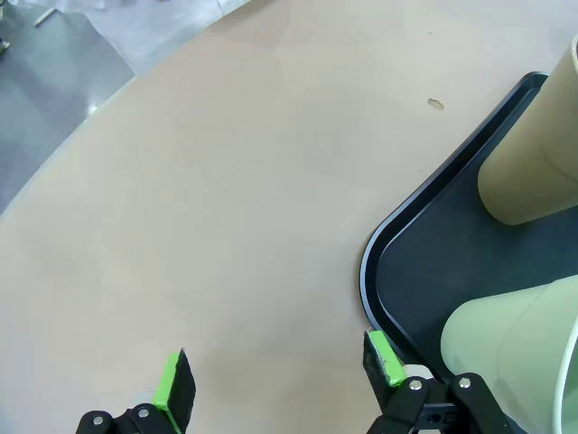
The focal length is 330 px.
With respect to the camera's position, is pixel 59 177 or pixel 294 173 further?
pixel 59 177

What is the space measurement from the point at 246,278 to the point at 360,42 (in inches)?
9.50

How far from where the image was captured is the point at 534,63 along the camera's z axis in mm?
258

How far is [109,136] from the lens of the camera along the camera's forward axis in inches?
11.26

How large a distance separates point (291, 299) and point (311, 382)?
0.215ft

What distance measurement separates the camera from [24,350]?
0.253m

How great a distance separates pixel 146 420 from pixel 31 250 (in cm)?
30.2

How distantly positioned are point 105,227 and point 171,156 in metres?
0.089

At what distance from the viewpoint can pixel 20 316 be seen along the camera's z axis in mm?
261

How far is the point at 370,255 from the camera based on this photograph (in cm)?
23.7

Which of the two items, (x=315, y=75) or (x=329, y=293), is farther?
(x=315, y=75)

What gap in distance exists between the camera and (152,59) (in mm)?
308

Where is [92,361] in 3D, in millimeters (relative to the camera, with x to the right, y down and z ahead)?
(-174, 126, 244)

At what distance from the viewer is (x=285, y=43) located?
286 millimetres

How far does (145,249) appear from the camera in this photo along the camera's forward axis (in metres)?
0.259

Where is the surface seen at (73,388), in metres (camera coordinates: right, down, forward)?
(-0.203, 0.160, 0.241)

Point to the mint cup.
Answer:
(515,335)

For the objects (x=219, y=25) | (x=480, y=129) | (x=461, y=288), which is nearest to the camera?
(x=461, y=288)
